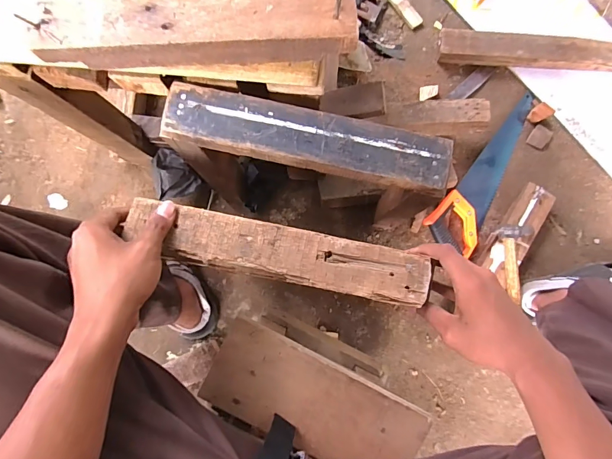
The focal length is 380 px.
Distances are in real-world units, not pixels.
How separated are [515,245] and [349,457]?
20.70 inches

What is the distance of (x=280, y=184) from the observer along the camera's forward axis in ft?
2.571

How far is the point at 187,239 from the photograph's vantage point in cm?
39.3

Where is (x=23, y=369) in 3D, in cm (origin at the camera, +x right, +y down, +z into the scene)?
(-22.2, 11.1, 31.9)

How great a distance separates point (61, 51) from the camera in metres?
0.374

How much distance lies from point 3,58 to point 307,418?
0.527 metres

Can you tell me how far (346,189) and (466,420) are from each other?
53.3 cm

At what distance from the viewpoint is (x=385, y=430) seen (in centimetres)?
46.8

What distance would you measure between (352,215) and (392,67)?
0.350 metres

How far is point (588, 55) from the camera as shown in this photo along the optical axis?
769 mm

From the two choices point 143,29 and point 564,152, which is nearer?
point 143,29

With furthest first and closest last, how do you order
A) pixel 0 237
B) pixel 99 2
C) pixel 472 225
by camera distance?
pixel 472 225
pixel 99 2
pixel 0 237

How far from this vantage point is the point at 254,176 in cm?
76.6

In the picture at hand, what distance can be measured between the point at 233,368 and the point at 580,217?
0.793 metres

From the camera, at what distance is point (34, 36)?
374 millimetres

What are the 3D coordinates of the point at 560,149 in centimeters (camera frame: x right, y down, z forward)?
(58.6, -18.3, 82.7)

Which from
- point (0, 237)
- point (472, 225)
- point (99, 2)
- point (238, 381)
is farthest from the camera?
point (472, 225)

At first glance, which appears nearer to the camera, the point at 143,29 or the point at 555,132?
the point at 143,29

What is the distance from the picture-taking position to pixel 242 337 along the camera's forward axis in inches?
18.72

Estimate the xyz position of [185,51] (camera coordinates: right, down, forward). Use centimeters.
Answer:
(-11.5, -17.3, 37.9)

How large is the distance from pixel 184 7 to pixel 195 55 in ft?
0.136

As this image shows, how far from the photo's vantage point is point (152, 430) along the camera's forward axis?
1.111 feet

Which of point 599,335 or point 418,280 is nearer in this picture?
point 418,280
